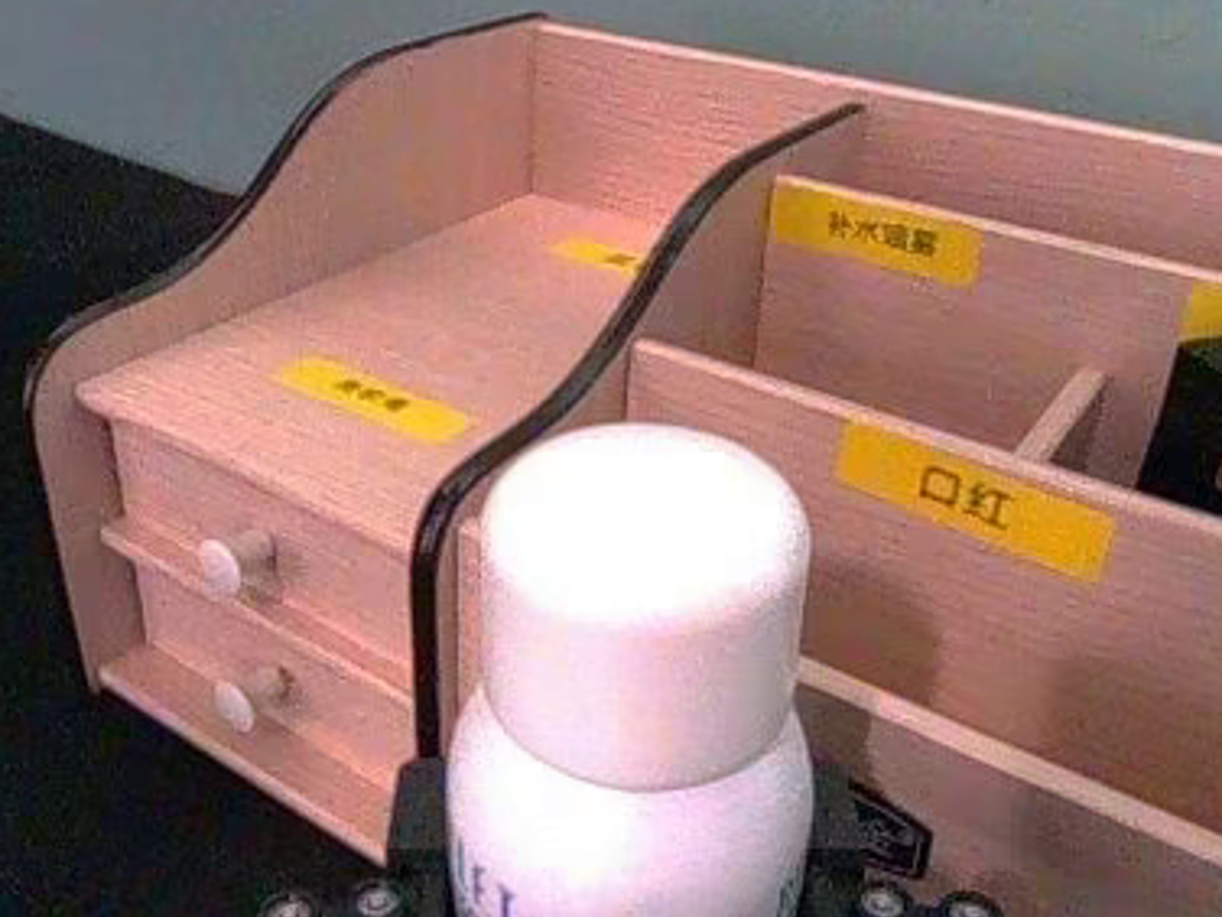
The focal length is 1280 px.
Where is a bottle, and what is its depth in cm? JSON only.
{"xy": [628, 782], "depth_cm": 12.4}
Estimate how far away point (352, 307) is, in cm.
32.6
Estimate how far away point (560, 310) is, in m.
0.33
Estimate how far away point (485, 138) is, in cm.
38.2
